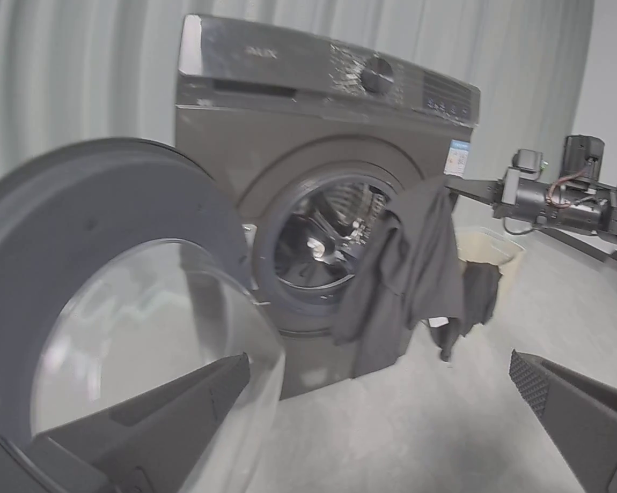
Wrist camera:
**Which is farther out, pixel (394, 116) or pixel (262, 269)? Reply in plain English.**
Pixel (262, 269), I'd say.

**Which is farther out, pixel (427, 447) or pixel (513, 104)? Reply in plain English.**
Pixel (513, 104), I'd say.

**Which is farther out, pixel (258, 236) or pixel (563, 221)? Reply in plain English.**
Pixel (258, 236), I'd say.

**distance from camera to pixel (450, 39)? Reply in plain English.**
About 92.2 centimetres.

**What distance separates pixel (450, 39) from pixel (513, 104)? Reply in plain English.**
Close to 67.2 centimetres.

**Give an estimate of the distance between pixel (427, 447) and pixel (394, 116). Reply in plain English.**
It's about 80.6 centimetres.

